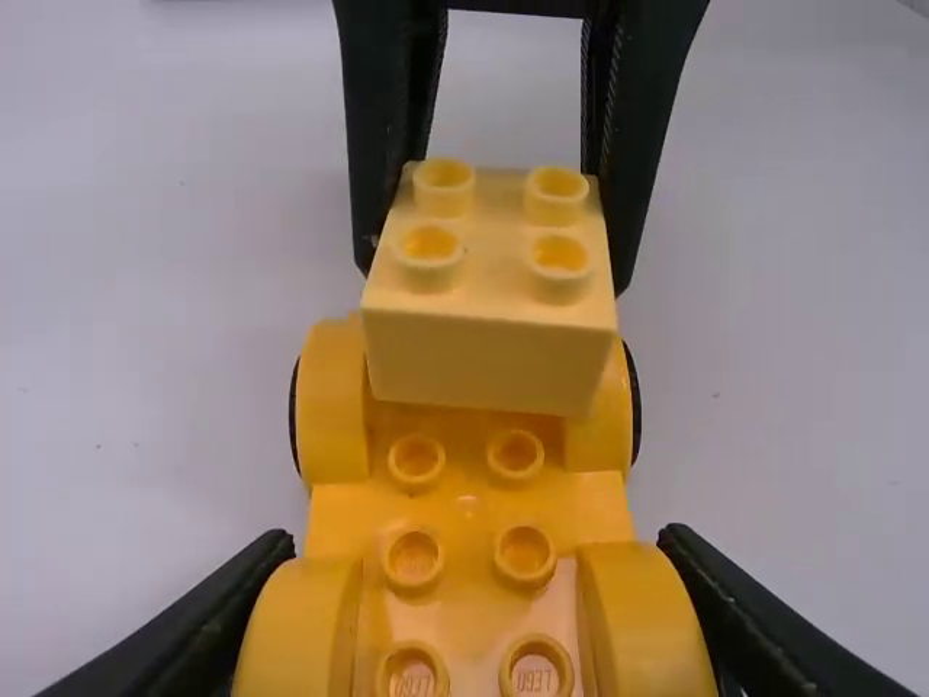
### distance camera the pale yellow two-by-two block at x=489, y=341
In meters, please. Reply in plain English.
Seen from the camera, the pale yellow two-by-two block at x=489, y=341 lies at a depth of 0.075 meters.

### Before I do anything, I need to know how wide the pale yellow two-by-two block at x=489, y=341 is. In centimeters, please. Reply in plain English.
The span of the pale yellow two-by-two block at x=489, y=341 from edge to edge is 3.2 centimeters.

